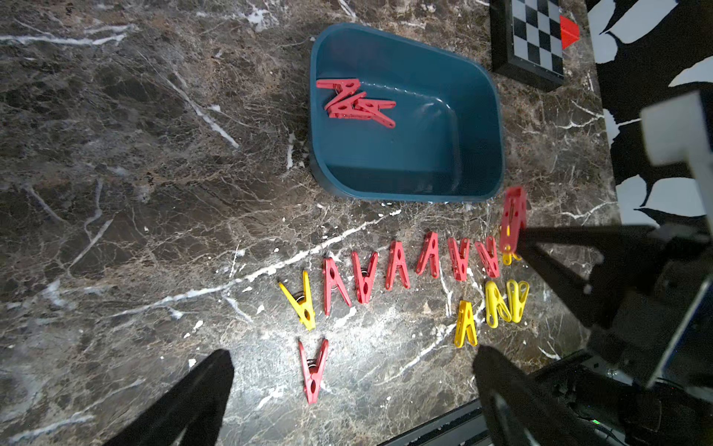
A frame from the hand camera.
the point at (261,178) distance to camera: 26.4 cm
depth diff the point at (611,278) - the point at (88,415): -4.3 cm
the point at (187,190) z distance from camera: 23.8 cm
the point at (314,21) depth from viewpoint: 30.5 cm
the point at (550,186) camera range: 44.9 cm
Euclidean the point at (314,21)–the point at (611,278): 36.3 cm
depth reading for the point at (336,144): 29.7 cm
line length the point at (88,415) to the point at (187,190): 18.3 cm
